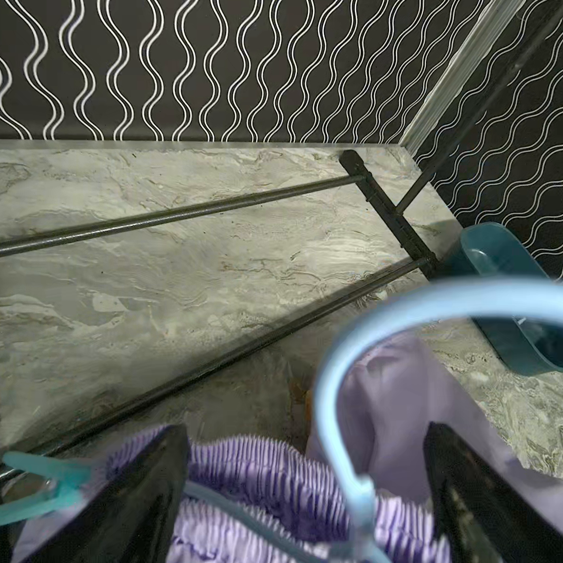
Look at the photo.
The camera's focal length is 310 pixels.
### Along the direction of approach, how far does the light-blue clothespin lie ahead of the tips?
50 mm

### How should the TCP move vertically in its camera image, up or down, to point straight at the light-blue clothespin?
Down

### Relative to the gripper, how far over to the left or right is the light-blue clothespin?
141 mm left

